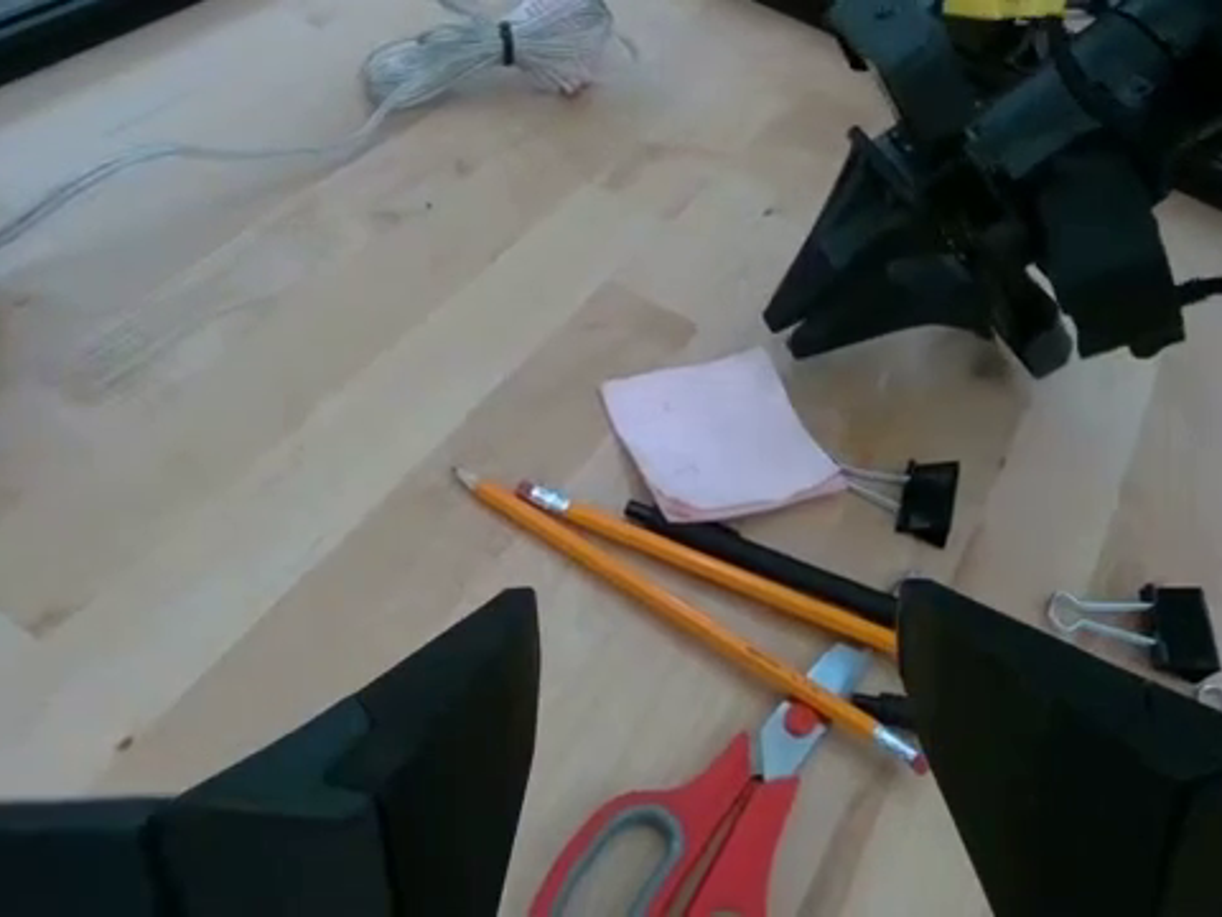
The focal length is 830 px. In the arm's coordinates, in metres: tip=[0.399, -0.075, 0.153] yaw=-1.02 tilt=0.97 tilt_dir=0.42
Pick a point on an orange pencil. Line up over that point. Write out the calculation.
Orange pencil: pixel (785, 678)
Where the gripper would land: (572, 839)
Gap right in the picture ~ 0.066 m
Gap up in the picture ~ 0.051 m
Picture right, in the arm's axes = (cos(yaw), sin(yaw)) = (cos(-1.02), sin(-1.02)) = (0.523, -0.852)
Picture up, in the arm's axes = (-sin(yaw), cos(yaw)) = (0.852, 0.523)
Move = gap right * picture right + gap up * picture up = 0.066 * (0.523, -0.852) + 0.051 * (0.852, 0.523) = (0.078, -0.030) m
Goal = tip + move = (0.399, -0.075) + (0.078, -0.030) = (0.477, -0.105) m
Length of the move = sqrt(0.078**2 + (-0.030)**2) = 0.084 m
Already lined up (within 0.02 m)? 0.084 >= 0.02, so no
